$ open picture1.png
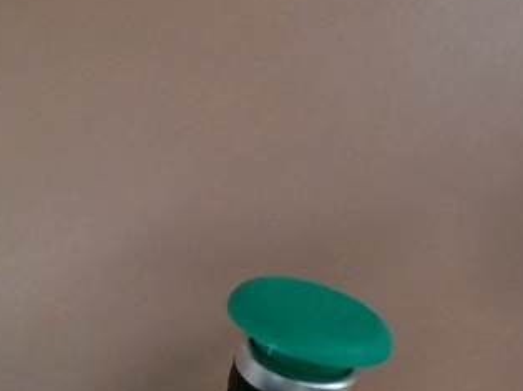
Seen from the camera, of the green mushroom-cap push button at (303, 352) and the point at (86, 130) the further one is the point at (86, 130).
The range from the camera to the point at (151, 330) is 353mm.
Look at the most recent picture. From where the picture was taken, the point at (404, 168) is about 328mm away.
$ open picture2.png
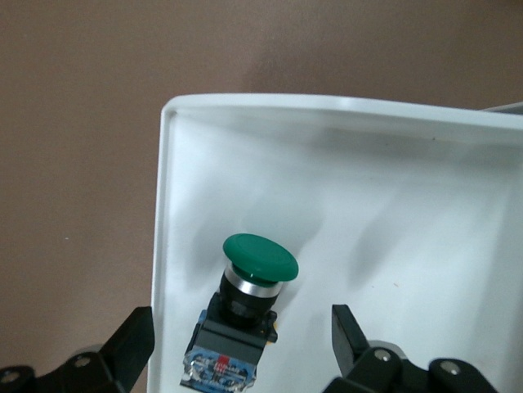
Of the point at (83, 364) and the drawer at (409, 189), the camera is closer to the point at (83, 364).
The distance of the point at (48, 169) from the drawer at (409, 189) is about 268mm.
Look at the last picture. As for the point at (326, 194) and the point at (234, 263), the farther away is the point at (326, 194).
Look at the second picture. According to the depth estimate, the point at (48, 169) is 250mm from the camera.
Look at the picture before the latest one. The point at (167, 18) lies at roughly 340mm from the camera.
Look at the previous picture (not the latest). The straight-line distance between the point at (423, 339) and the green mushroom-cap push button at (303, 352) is 212mm.
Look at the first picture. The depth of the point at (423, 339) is 332mm.
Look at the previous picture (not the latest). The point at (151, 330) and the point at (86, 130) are 113mm apart.
